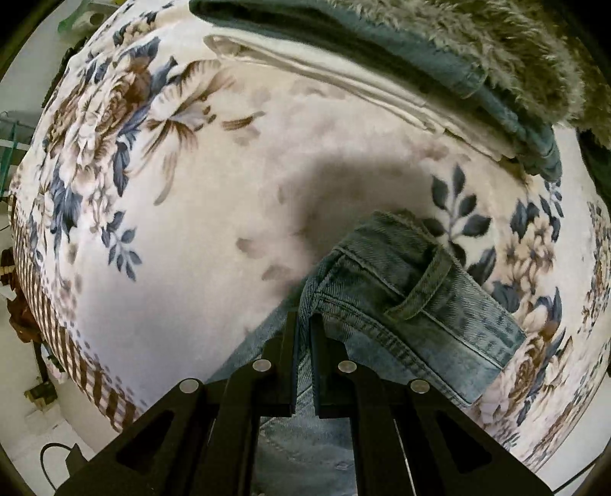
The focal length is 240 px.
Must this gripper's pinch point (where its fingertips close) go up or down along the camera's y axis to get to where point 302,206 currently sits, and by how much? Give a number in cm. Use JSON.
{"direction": "up", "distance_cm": 7.5}

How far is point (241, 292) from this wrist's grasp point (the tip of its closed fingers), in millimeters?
67

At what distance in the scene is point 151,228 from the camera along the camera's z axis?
17.2 centimetres

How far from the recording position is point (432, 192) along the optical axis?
0.512 feet

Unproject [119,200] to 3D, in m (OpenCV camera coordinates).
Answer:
(-0.175, -0.059, 0.169)

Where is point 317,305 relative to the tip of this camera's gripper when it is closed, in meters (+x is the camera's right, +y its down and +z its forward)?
(0.007, -0.013, -0.002)

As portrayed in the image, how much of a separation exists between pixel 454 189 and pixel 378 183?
67mm

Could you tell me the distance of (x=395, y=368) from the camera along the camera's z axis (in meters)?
0.127

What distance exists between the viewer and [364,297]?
0.417 feet

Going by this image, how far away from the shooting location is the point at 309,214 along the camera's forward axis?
16.2cm

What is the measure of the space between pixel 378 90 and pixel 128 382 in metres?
0.379

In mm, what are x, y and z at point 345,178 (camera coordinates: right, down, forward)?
(31, -60, 158)

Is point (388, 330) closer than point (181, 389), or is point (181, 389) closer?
point (181, 389)

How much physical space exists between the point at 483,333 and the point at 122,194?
1.015 ft

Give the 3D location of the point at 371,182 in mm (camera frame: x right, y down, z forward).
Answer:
(50, -58, 158)

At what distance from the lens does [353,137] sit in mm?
155

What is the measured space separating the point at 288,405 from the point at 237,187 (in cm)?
15.0

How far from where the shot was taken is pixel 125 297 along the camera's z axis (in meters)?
0.179

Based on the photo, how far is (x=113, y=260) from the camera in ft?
0.574

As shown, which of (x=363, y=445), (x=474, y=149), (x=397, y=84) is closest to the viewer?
(x=363, y=445)

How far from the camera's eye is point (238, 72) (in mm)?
150

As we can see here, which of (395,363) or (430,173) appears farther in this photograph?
(430,173)

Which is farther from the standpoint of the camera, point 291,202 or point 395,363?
point 291,202

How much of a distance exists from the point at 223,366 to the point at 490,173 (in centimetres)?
29.2

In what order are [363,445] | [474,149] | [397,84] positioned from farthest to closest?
[474,149]
[397,84]
[363,445]

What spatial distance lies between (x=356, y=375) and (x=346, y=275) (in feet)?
0.217

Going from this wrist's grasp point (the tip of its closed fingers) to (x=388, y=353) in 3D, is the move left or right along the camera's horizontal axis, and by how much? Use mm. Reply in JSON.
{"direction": "right", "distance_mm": 51}
